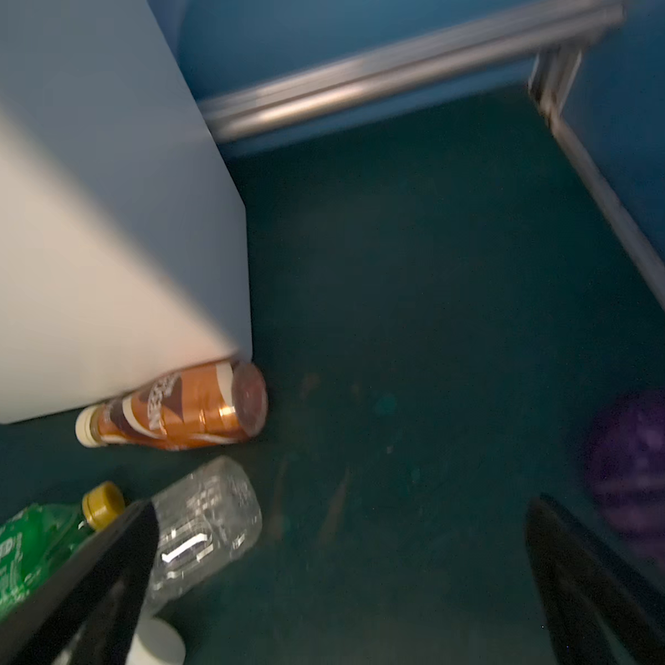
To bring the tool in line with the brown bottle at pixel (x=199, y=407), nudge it left.
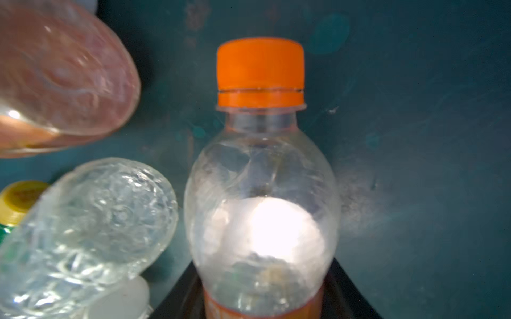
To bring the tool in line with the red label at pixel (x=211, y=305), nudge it left.
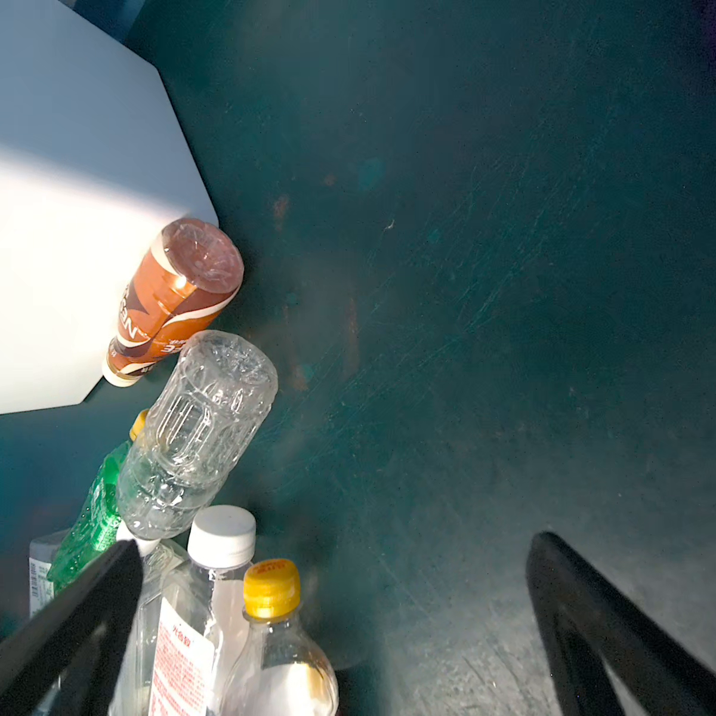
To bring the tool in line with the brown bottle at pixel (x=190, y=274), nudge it left.
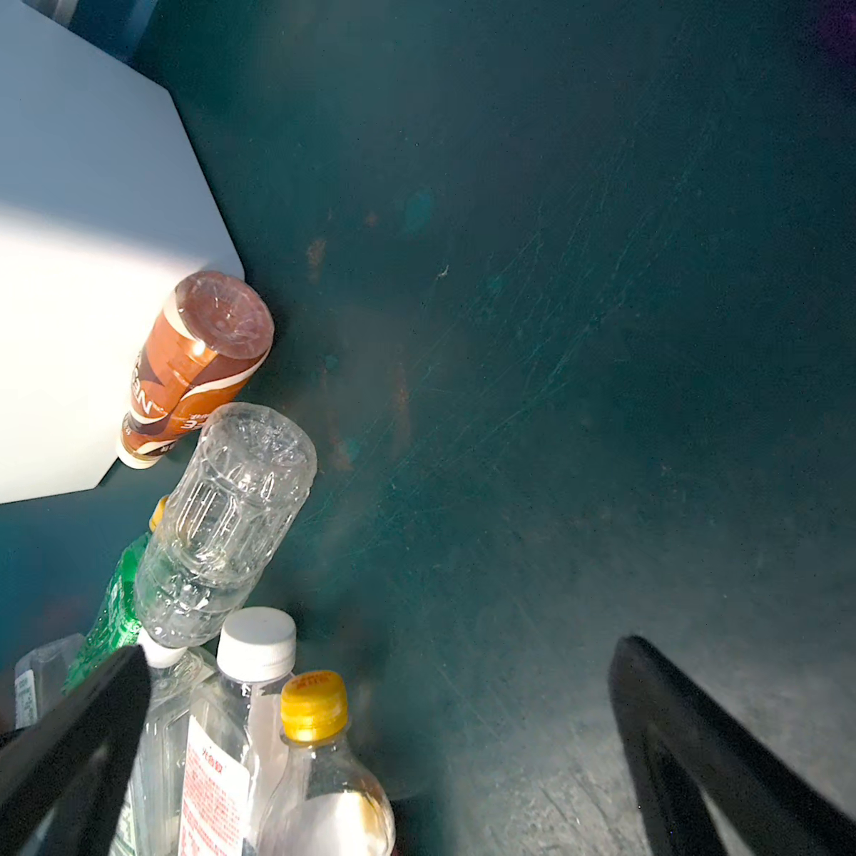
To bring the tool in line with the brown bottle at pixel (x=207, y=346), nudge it left.
